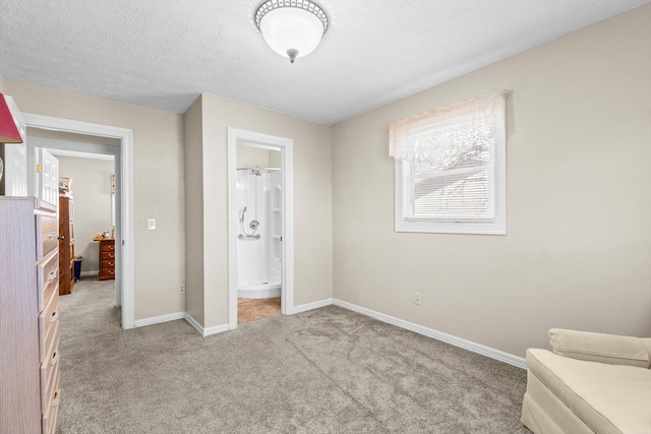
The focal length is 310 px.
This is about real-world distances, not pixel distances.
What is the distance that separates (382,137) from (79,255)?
647cm

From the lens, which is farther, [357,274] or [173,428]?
[357,274]

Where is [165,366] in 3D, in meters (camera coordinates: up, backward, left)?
(-1.18, -2.44, 1.26)

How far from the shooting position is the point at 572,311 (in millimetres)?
2145

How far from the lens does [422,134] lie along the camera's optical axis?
9.88 ft

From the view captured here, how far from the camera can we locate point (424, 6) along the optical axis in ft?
6.09

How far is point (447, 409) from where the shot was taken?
6.16ft

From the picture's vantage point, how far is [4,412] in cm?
121

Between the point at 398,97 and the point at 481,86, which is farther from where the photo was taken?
the point at 398,97

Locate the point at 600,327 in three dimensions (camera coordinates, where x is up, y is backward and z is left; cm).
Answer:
(-73, -203, -180)

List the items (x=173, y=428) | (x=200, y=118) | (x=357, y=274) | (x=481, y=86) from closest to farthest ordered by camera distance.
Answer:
1. (x=173, y=428)
2. (x=481, y=86)
3. (x=200, y=118)
4. (x=357, y=274)

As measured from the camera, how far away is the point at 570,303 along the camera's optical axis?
7.06 feet

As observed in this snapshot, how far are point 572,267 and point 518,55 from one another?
164 centimetres

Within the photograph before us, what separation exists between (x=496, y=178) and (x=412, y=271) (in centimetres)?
120

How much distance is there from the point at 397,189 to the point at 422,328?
144 centimetres

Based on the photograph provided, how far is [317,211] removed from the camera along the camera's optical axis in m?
4.06

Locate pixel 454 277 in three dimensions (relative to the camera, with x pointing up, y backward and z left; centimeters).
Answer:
(-56, -282, -117)

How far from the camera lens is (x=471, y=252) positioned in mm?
2699

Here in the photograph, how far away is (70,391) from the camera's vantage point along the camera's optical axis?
208 centimetres

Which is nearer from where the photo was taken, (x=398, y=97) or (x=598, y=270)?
(x=598, y=270)

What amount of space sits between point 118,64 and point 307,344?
286 centimetres

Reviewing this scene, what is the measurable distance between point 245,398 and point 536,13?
3050 mm

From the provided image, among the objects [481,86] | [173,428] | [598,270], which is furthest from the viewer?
[481,86]
